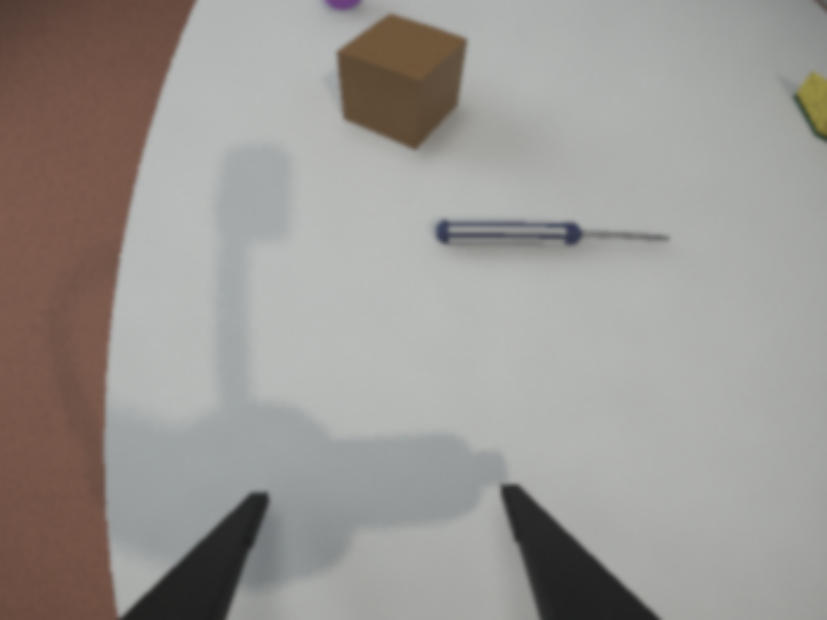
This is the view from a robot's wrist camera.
lateral correction for the screwdriver - Right.
gripper approach offset of the screwdriver - 7.4cm.
forward distance from the gripper tips along the gripper's pointing direction to the cube at 400,78 - 8.7cm.
TCP centering move for the cube at 400,78 - 0.7cm to the right / 15.3cm up.
